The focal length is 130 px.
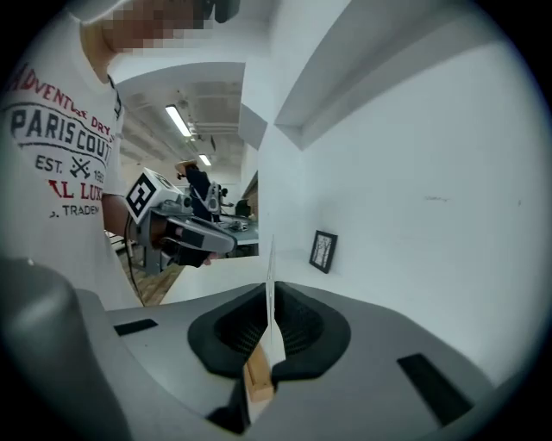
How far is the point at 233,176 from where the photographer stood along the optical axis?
14.416ft

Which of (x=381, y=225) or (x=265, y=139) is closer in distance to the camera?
(x=381, y=225)

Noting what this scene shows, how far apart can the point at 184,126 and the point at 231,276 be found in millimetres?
3042

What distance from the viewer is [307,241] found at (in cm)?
65.9

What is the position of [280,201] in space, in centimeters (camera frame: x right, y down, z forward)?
(2.6, -9.4, 67.1)

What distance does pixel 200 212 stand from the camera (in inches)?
51.73

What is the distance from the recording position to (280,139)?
0.640m

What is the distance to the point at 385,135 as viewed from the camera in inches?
9.45

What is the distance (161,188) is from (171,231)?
65 mm

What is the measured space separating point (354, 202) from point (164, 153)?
510.8cm

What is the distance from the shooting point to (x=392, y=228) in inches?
10.07

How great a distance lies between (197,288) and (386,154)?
67.9 centimetres

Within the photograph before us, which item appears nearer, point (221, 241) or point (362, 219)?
point (221, 241)

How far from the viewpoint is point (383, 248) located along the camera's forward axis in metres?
0.280

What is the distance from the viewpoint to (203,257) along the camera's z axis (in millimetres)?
206

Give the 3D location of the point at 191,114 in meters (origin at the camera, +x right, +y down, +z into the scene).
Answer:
(-1.718, -2.178, 1.968)

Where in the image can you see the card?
(268, 289)

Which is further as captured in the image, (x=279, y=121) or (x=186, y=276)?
(x=279, y=121)

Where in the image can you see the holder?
[256,381]
